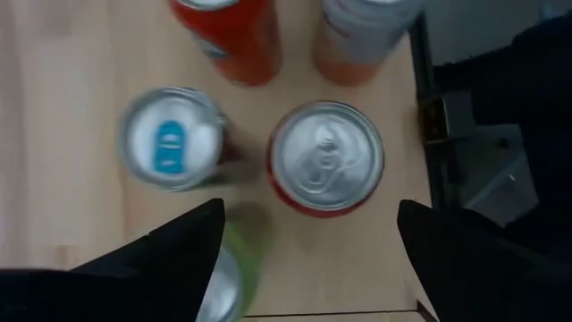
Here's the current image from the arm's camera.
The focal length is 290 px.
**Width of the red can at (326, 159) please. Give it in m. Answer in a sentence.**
The width across the red can at (326, 159) works out to 0.059 m.

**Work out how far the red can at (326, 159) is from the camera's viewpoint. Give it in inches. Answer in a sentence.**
Measured from the camera, the red can at (326, 159) is 5.9 in away.

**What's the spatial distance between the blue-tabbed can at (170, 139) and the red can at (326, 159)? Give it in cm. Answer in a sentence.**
The direct distance between the blue-tabbed can at (170, 139) and the red can at (326, 159) works out to 7.8 cm.

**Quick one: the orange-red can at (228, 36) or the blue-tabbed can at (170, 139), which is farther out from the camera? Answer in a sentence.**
Between the blue-tabbed can at (170, 139) and the orange-red can at (228, 36), the object deeper in the scene is the orange-red can.

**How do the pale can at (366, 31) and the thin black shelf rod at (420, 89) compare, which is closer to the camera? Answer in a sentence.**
In the depth comparison of the pale can at (366, 31) and the thin black shelf rod at (420, 89), the closer one is the pale can.

